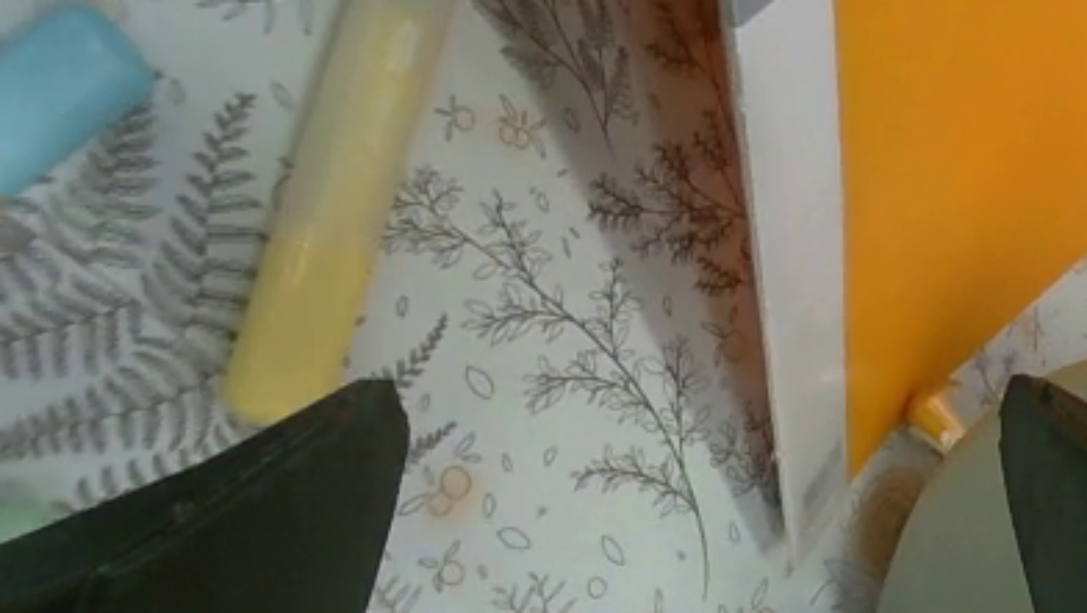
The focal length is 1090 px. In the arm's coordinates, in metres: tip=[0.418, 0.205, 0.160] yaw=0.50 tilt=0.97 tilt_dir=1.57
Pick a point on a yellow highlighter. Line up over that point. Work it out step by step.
Yellow highlighter: at (323, 251)
Going straight down, the gripper lands at: (368, 310)
Error right in the image: about -0.015 m
Error up in the image: about 0.016 m
Image right, in the arm's axes = (cos(yaw), sin(yaw)) = (cos(0.50), sin(0.50)) = (0.878, 0.479)
Image up, in the arm's axes = (-sin(yaw), cos(yaw)) = (-0.479, 0.878)
Move = error right * image right + error up * image up = -0.015 * (0.878, 0.479) + 0.016 * (-0.479, 0.878) = (-0.021, 0.007) m
Target = tip + move = (0.418, 0.205) + (-0.021, 0.007) = (0.397, 0.212) m
Length of the move = sqrt((-0.021)^2 + 0.007^2) = 0.022 m
Lined up to begin with (within 0.02 m)? 0.022 >= 0.02, so no
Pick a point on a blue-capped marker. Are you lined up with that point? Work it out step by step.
Blue-capped marker: at (6, 117)
Going straight down, the gripper lands at: (368, 310)
Error right in the image: about -0.075 m
Error up in the image: about 0.043 m
Image right, in the arm's axes = (cos(yaw), sin(yaw)) = (cos(0.50), sin(0.50)) = (0.878, 0.479)
Image up, in the arm's axes = (-sin(yaw), cos(yaw)) = (-0.479, 0.878)
Move = error right * image right + error up * image up = -0.075 * (0.878, 0.479) + 0.043 * (-0.479, 0.878) = (-0.086, 0.002) m
Target = tip + move = (0.418, 0.205) + (-0.086, 0.002) = (0.332, 0.207) m
Length of the move = sqrt((-0.086)^2 + 0.002^2) = 0.086 m
Lined up (within 0.02 m)? 0.086 >= 0.02, so no
